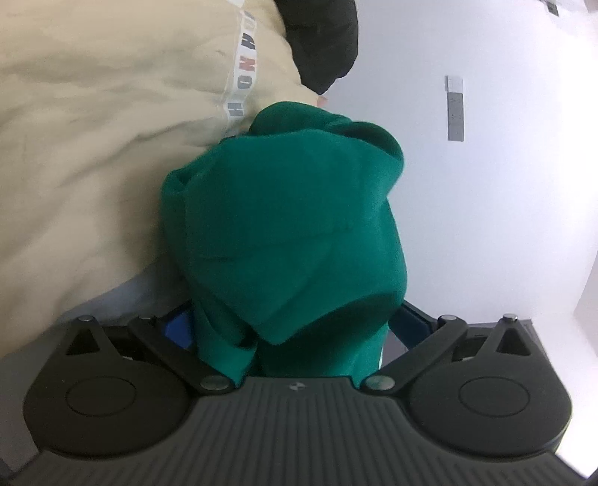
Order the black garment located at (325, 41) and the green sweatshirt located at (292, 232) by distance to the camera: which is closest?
The green sweatshirt.
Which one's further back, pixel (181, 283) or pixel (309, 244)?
Pixel (181, 283).
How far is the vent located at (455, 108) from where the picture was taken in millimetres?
1155mm.
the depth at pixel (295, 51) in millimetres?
297mm.
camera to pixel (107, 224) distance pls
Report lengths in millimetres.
95mm.
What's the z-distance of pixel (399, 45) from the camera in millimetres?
1061mm.
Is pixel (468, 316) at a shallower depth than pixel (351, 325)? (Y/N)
N.
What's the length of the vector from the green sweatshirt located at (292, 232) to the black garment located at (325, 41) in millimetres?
321mm.
